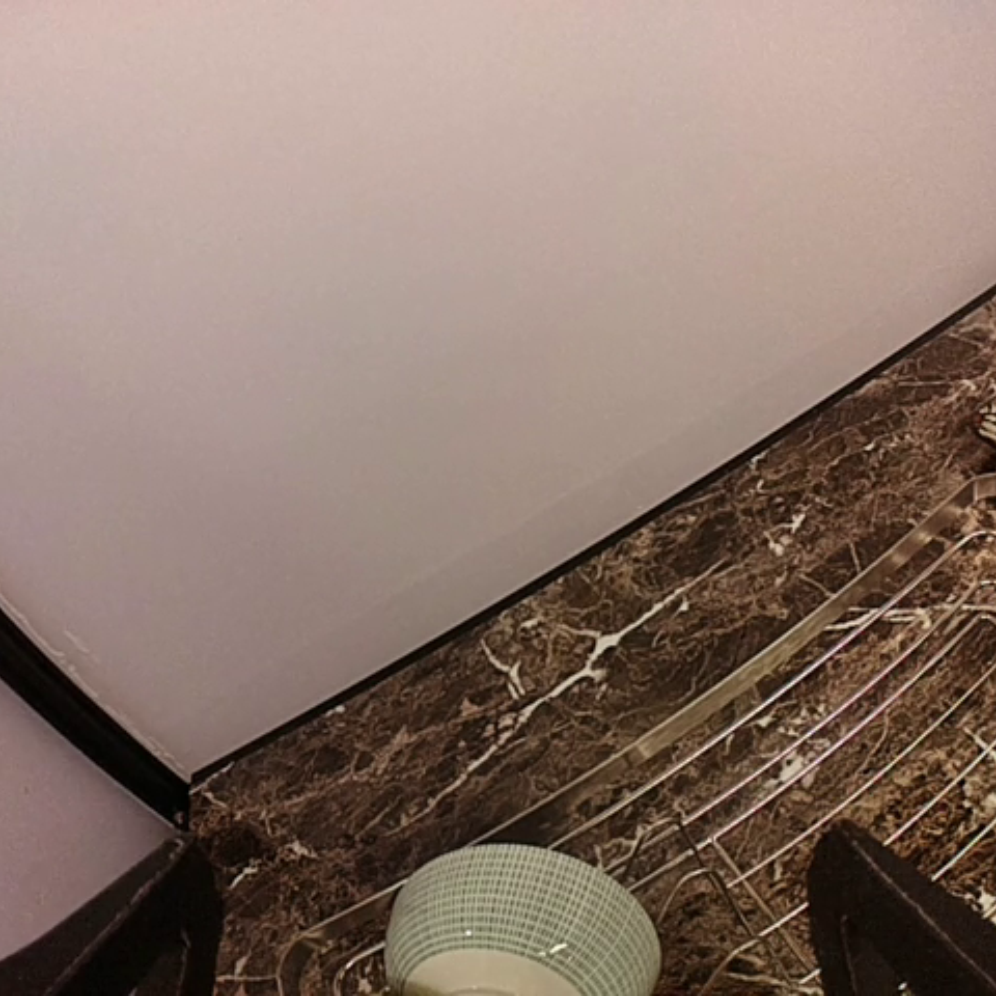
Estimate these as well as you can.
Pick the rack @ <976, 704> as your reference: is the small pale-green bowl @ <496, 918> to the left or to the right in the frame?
left

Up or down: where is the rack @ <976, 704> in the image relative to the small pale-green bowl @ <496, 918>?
up

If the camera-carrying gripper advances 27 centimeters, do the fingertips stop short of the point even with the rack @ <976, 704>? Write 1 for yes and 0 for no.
0

